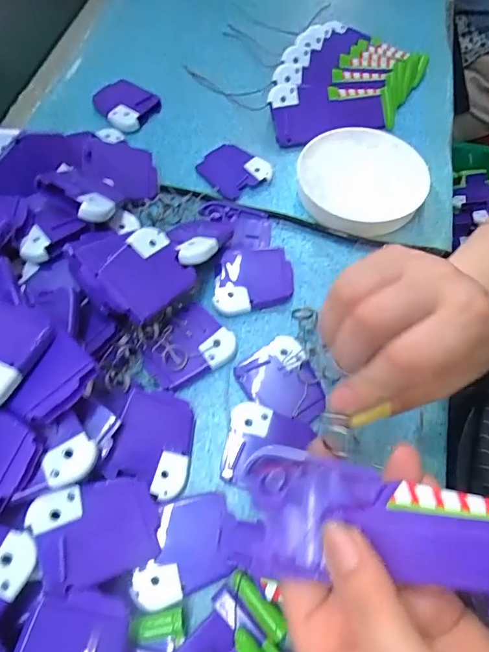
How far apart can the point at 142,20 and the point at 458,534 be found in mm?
636

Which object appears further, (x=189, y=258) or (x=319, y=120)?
(x=319, y=120)

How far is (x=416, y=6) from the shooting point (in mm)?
658

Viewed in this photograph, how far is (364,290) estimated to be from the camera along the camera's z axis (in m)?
0.18

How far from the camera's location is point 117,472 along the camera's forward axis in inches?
9.69

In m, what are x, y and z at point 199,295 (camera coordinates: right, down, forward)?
(-0.035, -0.024, 0.325)

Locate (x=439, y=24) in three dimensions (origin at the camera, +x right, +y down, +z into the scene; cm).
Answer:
(32.6, -50.5, 69.3)

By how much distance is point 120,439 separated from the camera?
0.26 meters

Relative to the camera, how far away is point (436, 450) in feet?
0.89

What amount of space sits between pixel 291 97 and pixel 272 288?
7.50 inches

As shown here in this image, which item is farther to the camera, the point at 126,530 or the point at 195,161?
the point at 195,161

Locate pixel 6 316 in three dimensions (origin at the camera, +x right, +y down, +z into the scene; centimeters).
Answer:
(-13.6, -0.5, 23.7)

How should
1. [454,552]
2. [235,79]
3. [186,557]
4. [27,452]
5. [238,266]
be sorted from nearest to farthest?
[454,552]
[27,452]
[186,557]
[238,266]
[235,79]

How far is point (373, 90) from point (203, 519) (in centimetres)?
39.8

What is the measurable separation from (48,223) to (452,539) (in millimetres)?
295

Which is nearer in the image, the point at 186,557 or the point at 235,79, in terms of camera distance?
the point at 186,557

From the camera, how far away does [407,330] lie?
0.556 feet

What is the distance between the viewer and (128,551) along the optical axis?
0.739ft

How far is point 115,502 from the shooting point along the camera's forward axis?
0.23 metres

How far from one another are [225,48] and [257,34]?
0.137ft

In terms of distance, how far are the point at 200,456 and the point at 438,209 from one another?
0.29 meters

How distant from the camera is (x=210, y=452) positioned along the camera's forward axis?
10.85 inches

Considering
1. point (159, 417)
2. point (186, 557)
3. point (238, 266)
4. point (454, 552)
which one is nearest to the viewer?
point (454, 552)
